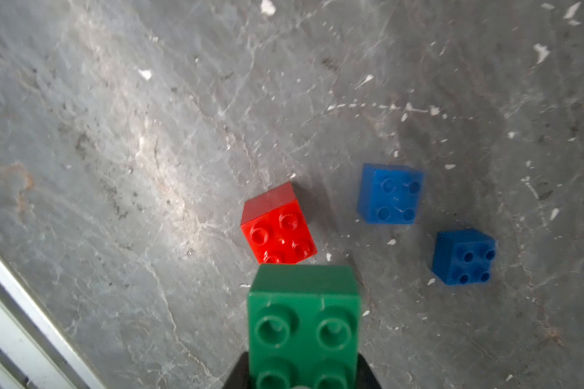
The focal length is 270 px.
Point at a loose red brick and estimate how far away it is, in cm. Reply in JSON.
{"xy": [277, 227], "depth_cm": 13.8}
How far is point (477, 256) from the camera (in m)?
0.18
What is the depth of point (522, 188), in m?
0.19
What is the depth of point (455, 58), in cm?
15.8
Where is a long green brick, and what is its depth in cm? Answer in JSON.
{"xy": [303, 305], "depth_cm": 6.8}
